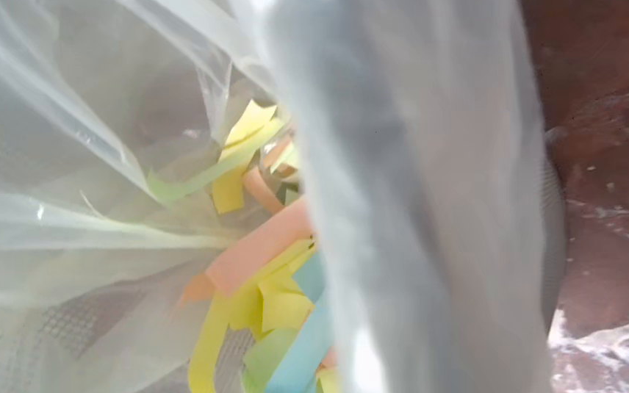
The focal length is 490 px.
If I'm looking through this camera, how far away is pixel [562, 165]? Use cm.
27.3
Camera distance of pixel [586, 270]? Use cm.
27.0
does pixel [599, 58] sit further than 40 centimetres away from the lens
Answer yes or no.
no
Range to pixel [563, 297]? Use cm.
27.8
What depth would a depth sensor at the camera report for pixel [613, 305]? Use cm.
26.4
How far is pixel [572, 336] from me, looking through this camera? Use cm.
27.7
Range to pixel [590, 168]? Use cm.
26.4
